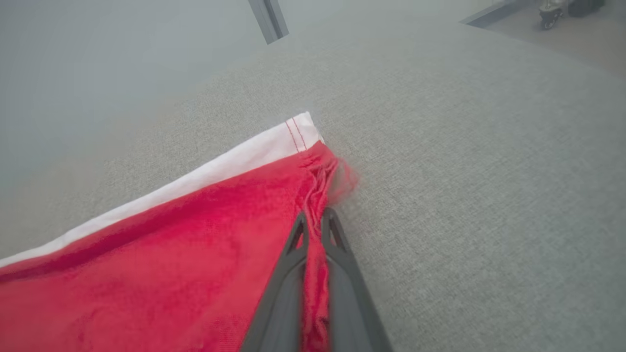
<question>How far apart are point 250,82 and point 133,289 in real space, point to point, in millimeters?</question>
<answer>224mm.</answer>
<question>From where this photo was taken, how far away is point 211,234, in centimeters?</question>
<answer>13.6cm.</answer>
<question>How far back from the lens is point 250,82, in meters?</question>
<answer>0.264m.</answer>
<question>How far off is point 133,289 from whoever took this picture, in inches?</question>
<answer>5.0in.</answer>
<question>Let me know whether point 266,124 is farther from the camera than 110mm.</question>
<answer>Yes.</answer>
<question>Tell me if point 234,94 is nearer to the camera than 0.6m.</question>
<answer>Yes.</answer>
